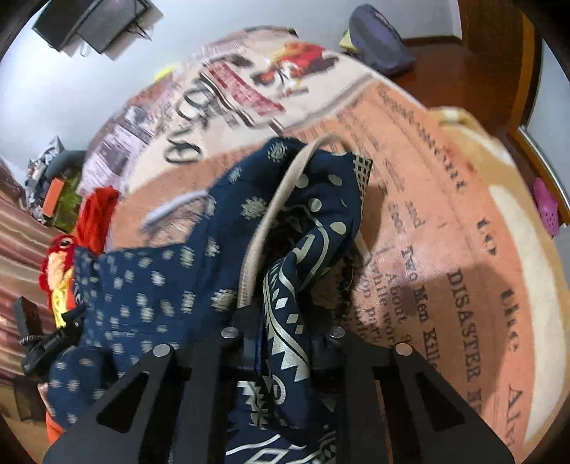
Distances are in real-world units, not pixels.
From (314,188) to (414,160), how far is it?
0.080 meters

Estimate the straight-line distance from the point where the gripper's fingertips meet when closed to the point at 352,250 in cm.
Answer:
5.3

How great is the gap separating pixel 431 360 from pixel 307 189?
115 millimetres

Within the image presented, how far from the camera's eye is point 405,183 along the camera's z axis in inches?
4.83

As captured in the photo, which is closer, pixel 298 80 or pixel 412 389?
pixel 412 389

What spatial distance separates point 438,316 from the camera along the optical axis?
8.8cm

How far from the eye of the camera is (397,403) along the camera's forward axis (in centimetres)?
4.7

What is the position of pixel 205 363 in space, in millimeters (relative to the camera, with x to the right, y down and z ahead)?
(-24, 42, 61)

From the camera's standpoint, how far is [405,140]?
132mm

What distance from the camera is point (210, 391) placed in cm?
5.0

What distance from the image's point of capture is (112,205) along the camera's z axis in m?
0.346

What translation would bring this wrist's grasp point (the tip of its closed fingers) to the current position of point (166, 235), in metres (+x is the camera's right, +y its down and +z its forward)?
(-0.109, -0.037, 0.064)

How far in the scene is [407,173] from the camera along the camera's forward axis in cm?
12.3

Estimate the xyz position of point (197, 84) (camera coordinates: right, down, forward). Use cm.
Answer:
(-15.7, -29.5, 33.2)

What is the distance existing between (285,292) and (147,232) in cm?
18.5

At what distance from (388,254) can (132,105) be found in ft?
2.466

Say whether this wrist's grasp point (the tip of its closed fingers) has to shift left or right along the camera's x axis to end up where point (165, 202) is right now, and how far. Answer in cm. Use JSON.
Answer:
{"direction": "left", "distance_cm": 12.2}

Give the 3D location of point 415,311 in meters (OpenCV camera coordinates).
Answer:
(0.074, 0.040, 0.097)

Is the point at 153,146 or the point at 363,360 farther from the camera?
the point at 153,146

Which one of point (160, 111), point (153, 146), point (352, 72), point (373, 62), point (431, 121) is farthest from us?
point (373, 62)

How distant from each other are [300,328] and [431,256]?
0.273 ft

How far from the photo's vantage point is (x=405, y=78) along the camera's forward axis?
31.29 inches

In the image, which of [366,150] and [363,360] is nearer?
[363,360]

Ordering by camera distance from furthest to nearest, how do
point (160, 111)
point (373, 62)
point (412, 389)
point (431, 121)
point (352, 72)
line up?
point (373, 62)
point (160, 111)
point (352, 72)
point (431, 121)
point (412, 389)

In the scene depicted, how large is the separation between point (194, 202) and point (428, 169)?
200 millimetres

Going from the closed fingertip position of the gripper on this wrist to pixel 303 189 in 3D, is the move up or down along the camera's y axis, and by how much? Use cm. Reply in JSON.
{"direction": "up", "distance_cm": 6.1}

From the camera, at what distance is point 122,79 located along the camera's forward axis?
82.5 cm
